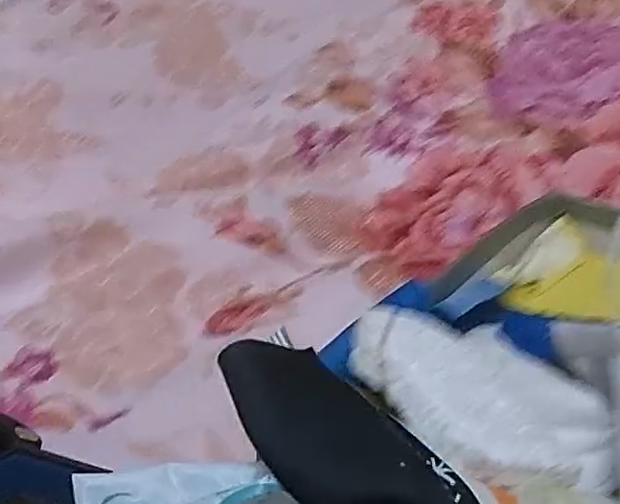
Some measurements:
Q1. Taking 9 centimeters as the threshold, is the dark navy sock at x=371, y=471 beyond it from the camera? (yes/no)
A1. Yes

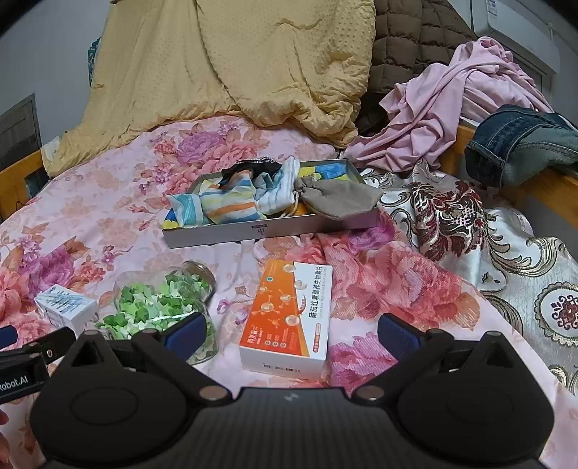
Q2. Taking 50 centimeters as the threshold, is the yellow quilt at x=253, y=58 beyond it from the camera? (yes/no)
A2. Yes

